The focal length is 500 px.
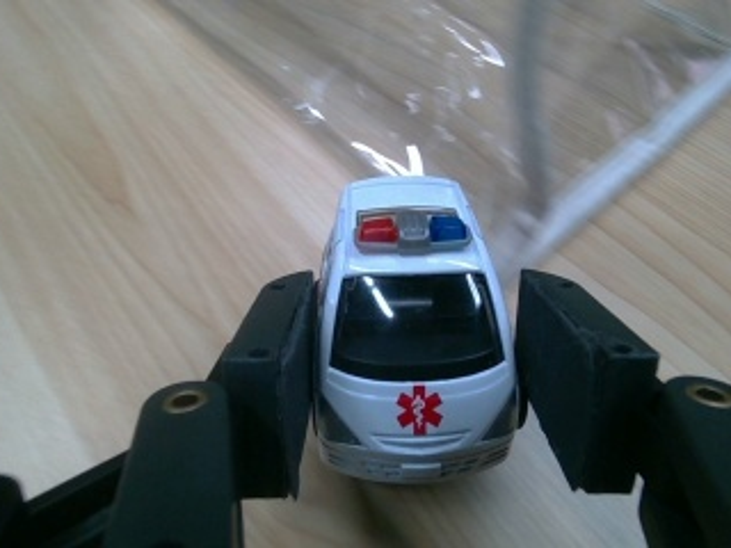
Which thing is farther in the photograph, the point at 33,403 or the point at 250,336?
the point at 33,403

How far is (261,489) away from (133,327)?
0.080m

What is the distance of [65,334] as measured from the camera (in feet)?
0.431

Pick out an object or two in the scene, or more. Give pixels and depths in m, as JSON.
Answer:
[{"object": "small white toy ambulance", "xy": [412, 245], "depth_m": 0.088}]

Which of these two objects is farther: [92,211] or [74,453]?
[92,211]

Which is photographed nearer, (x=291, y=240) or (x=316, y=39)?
(x=291, y=240)

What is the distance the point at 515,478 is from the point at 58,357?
117mm

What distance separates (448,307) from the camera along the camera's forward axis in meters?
0.084

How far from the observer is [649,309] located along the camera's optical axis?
144 millimetres

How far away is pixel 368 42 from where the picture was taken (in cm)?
21.2

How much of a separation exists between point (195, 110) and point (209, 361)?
0.101 m

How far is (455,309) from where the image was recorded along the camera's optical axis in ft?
0.275

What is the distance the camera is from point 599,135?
18.5 centimetres

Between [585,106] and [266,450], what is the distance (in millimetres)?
186

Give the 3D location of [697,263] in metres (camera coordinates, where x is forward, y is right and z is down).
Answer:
(0.154, 0.105, -0.003)

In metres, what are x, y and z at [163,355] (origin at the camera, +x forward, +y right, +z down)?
(0.130, -0.052, 0.021)

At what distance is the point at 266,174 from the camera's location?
0.547 feet

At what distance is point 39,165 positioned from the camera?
0.164m
